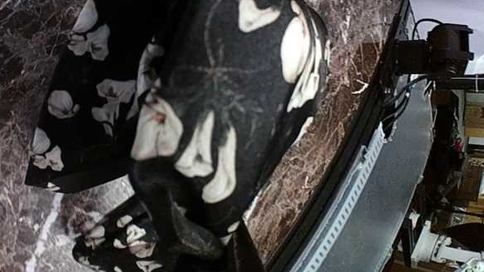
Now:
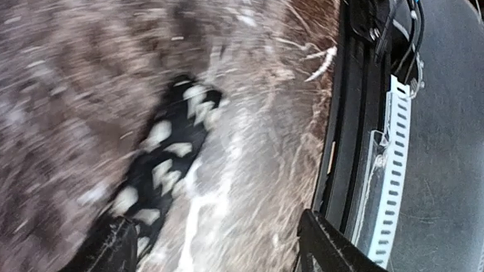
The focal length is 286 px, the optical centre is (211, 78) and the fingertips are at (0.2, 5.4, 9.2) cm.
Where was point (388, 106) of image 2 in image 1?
[373, 137]
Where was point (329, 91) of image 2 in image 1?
[357, 106]
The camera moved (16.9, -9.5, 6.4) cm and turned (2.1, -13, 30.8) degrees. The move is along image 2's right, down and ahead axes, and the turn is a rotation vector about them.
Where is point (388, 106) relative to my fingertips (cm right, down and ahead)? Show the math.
In image 1: (373, 137)
Lens distortion: too large to triangulate
Depth by eye ≈ 27.4 cm
Right of the camera ≈ 19.7 cm
Down from the camera ≈ 3.0 cm
From the fingertips = (right, down, depth) − fingertips = (19.7, 3.0, 27.4) − (0.2, 5.4, 9.2) = (19.5, -2.4, 18.2) cm
Between the fingers? no
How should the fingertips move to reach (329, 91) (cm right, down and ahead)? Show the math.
In image 1: (357, 106)
Lens distortion: too large to triangulate
Depth by eye ≈ 25.5 cm
Right of the camera ≈ 11.2 cm
Down from the camera ≈ 1.2 cm
From the fingertips = (right, down, depth) − fingertips = (11.2, 1.2, 25.5) − (0.2, 5.4, 9.2) = (11.0, -4.2, 16.3) cm
Between the fingers? no
